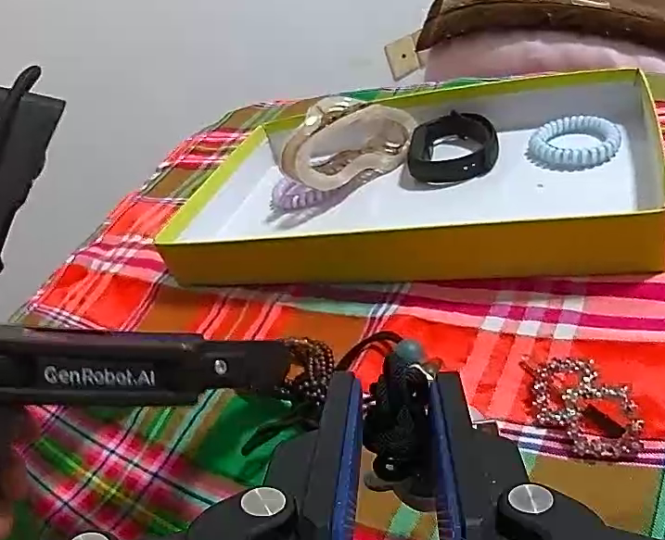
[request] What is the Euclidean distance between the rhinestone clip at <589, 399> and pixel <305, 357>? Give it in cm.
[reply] 11.8 cm
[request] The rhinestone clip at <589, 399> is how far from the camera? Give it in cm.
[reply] 18.3 cm
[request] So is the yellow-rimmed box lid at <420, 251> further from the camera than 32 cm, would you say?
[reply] nope
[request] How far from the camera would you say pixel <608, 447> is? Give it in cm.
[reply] 16.9 cm
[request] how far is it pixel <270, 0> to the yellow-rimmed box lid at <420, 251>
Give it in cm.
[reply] 99.5 cm
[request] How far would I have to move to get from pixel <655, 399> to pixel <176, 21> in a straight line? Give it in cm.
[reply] 103.8 cm
